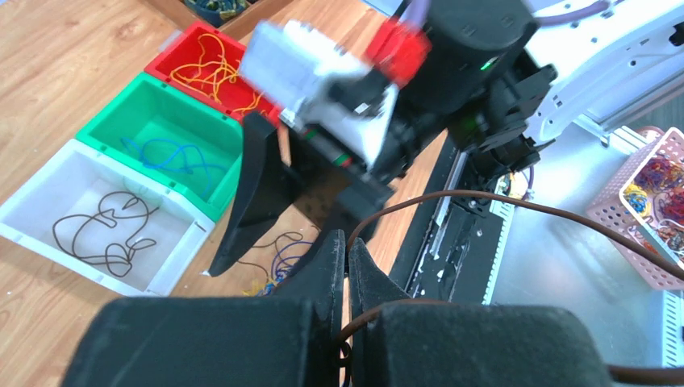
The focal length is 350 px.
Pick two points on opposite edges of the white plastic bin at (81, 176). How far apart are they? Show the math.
Actual span ≈ 12.1 cm
Edge pixels: (78, 271), (131, 169)
Span in pixels = √((131 − 78)² + (271 − 169)²) = 115 px
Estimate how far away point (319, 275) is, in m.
0.095
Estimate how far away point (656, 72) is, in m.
0.657
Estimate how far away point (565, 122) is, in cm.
45.2
